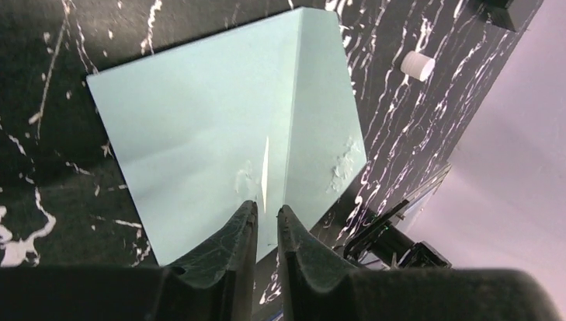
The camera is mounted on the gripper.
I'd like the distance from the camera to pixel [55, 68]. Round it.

11 cm

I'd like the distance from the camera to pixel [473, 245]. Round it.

79 cm

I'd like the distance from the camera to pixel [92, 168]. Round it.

14 cm

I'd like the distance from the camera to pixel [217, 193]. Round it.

21 cm

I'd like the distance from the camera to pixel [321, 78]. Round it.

22 cm

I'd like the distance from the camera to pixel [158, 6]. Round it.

12 cm

